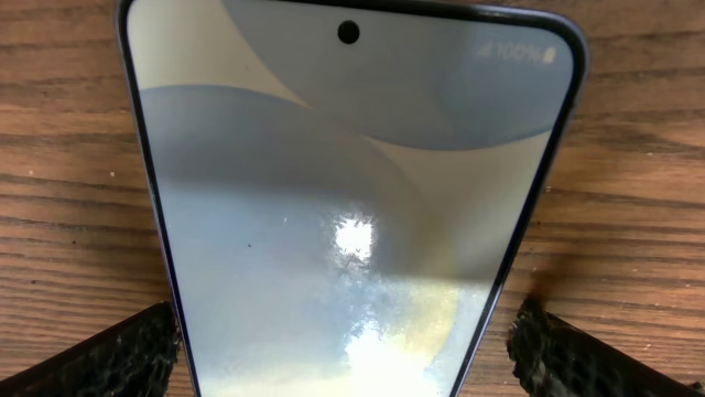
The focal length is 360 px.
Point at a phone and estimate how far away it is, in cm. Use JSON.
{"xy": [350, 121], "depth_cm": 6.9}
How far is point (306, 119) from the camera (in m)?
0.069
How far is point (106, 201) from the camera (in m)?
0.083
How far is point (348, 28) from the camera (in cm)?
6.1
